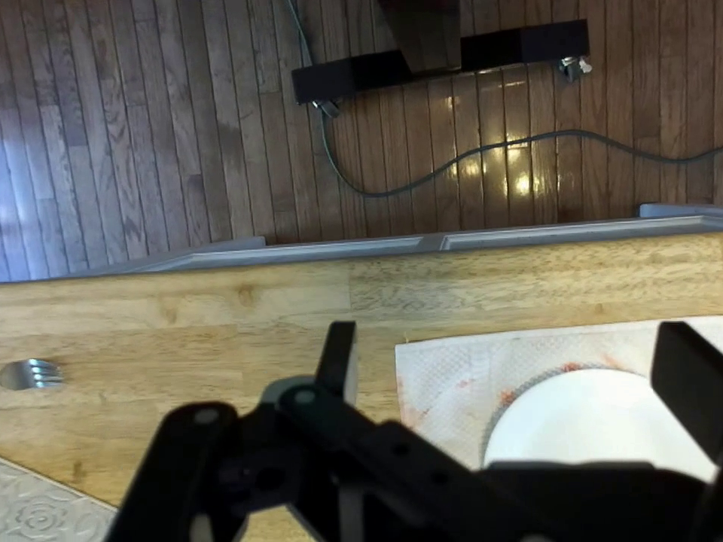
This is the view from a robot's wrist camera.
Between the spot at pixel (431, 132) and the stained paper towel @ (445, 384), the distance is 3 ft.
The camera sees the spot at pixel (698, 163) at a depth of 4 ft.
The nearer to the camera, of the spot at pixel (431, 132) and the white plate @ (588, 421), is the white plate @ (588, 421).
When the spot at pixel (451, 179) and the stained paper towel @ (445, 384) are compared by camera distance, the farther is the spot at pixel (451, 179).
